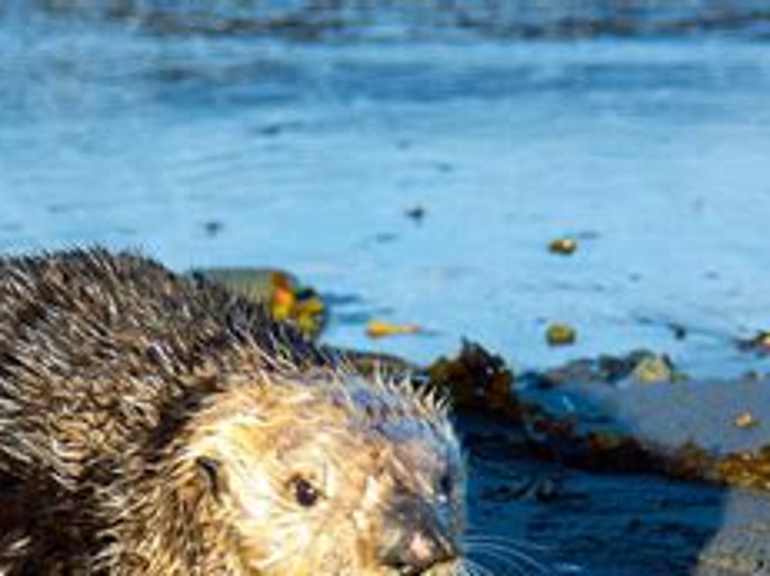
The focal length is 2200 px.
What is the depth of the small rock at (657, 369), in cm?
824.2
